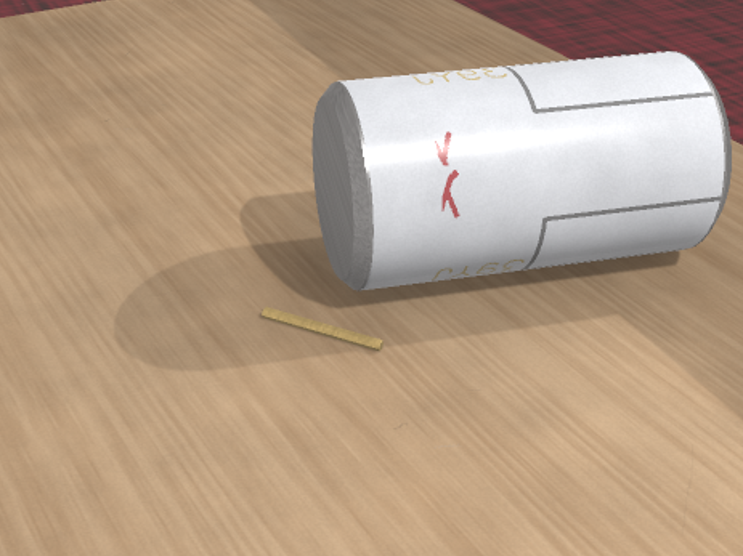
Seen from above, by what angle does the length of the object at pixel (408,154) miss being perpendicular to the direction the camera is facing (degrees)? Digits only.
15
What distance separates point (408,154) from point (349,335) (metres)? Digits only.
0.057
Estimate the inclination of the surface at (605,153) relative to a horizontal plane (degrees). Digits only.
60
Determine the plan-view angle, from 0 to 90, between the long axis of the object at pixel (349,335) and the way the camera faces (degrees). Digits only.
65
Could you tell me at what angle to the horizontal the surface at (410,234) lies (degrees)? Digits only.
89
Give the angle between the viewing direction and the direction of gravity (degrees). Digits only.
58
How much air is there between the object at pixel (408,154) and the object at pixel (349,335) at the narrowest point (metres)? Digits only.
0.015
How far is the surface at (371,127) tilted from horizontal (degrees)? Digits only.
32
